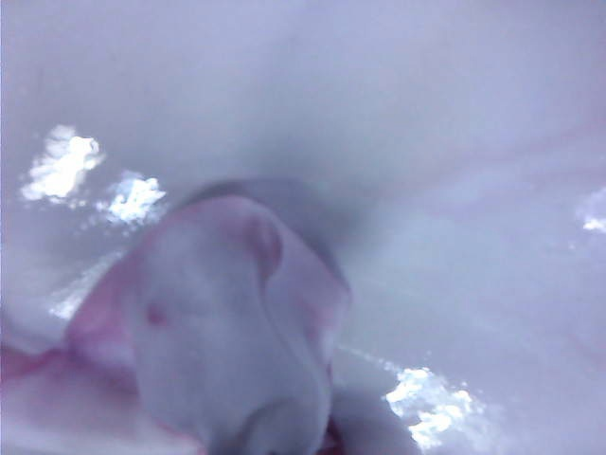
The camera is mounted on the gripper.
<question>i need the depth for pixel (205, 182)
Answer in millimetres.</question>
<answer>approx. 108 mm</answer>
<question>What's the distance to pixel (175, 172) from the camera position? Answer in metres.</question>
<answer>approx. 0.106 m</answer>
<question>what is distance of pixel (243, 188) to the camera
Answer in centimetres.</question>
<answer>approx. 10.9 cm</answer>
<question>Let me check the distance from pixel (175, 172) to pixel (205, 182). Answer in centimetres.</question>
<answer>approx. 0.8 cm</answer>
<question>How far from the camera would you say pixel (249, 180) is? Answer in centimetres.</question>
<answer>approx. 10.8 cm</answer>
